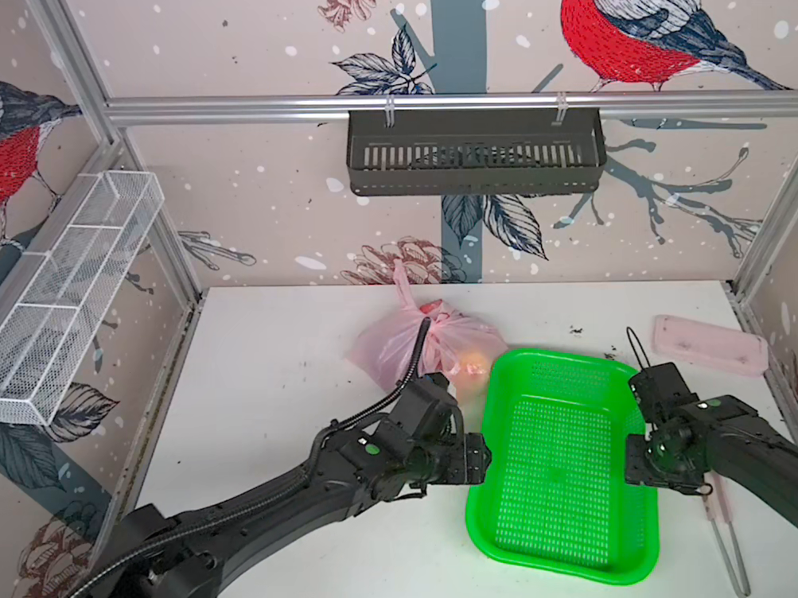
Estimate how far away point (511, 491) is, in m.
0.940
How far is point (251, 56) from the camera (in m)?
0.929
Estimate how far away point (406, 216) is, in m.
1.174
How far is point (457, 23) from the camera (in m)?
0.901
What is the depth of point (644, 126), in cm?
103.2
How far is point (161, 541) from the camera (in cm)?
43.3
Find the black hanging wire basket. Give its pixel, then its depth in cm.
(390, 152), 97.4 cm
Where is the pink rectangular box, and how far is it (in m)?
(723, 347), 1.106 m
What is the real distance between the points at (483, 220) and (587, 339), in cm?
32.3
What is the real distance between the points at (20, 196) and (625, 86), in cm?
93.9
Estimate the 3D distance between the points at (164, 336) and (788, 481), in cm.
112.3
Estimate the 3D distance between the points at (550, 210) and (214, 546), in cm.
91.8
